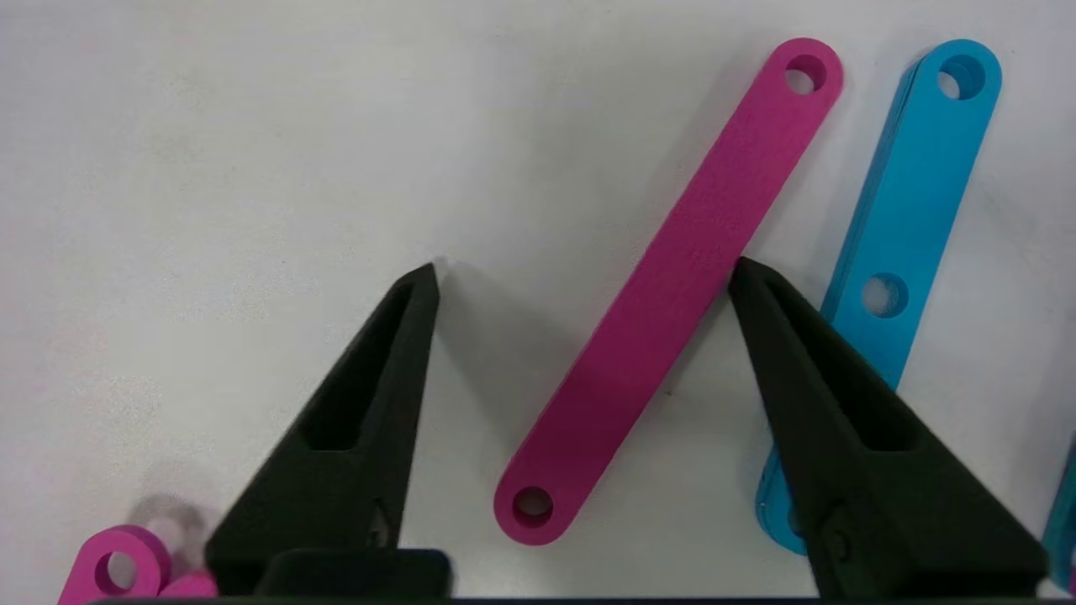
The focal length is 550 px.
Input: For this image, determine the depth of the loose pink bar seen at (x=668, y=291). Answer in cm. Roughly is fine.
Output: 12 cm.
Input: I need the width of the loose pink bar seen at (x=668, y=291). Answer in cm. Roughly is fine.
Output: 2 cm.
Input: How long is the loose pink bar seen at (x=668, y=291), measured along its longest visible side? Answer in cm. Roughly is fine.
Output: 13 cm.
